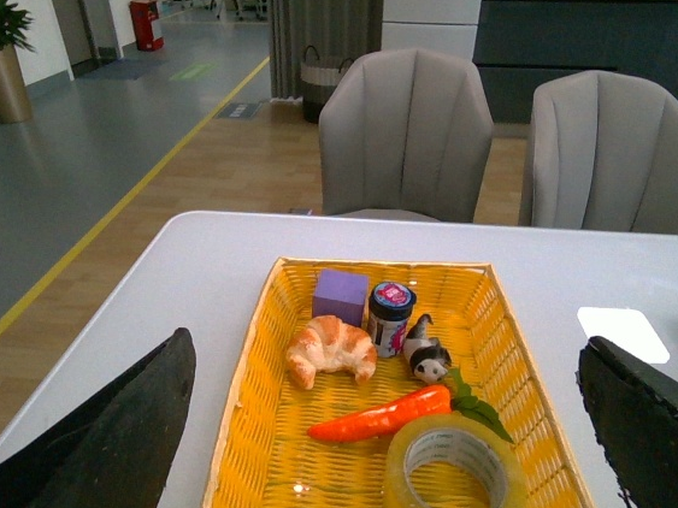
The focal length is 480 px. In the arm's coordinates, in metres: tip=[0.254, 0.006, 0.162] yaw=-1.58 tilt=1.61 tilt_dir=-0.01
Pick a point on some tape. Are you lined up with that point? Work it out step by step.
Tape: at (453, 478)
Going straight down, the gripper lands: below the picture
Gap right in the picture ≈ 0.103 m
Gap up in the picture ≈ 0.204 m
Picture right, in the arm's axes = (cos(yaw), sin(yaw)) = (cos(-1.58), sin(-1.58)) = (-0.009, -1.000)
Picture up, in the arm's axes = (-sin(yaw), cos(yaw)) = (1.000, -0.009)
Move = gap right · picture right + gap up · picture up = 0.103 · (-0.009, -1.000) + 0.204 · (1.000, -0.009) = (0.203, -0.105) m
Goal = tip + move = (0.254, 0.006) + (0.203, -0.105) = (0.457, -0.099) m
Distance to move = √(0.203² + (-0.105)²) = 0.229 m
Lined up (within 0.02 m)? 0.229 ≥ 0.02, so no
